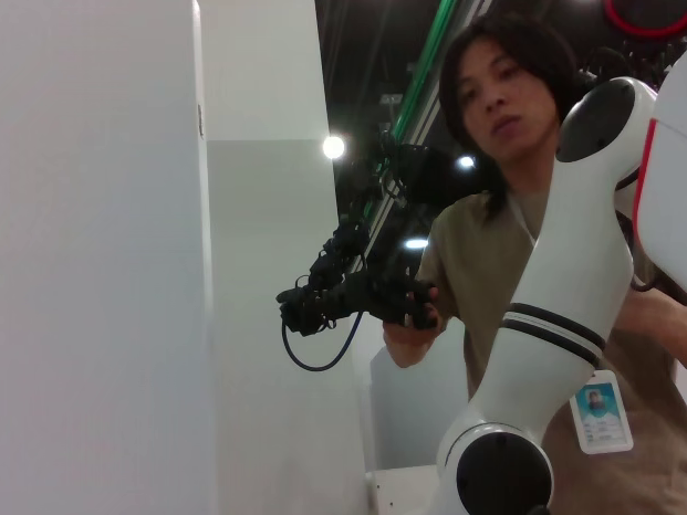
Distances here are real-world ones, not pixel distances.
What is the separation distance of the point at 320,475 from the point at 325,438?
0.092 m

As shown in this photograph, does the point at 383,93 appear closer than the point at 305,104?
No

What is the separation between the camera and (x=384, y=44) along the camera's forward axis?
450.7 cm

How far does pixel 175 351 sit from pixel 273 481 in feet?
3.285

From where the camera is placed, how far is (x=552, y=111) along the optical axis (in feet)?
3.394

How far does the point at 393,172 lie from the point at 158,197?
55.3 centimetres

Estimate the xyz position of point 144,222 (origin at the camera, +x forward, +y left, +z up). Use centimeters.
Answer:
(79.7, 23.6, 4.1)

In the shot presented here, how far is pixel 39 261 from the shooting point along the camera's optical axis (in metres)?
0.759

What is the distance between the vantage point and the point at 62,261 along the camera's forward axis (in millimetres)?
764

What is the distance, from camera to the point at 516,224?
1112 millimetres

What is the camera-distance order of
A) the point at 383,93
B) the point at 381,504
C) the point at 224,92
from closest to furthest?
1. the point at 381,504
2. the point at 224,92
3. the point at 383,93

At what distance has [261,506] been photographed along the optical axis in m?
1.625

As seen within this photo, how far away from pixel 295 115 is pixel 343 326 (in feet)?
2.220

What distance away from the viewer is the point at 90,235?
0.780m

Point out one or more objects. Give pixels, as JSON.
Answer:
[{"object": "person", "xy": [508, 191]}]

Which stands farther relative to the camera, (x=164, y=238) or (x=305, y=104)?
(x=305, y=104)

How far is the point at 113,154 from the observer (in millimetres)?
819

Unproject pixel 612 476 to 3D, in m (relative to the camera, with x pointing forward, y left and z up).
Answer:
(1.006, -0.395, -0.324)
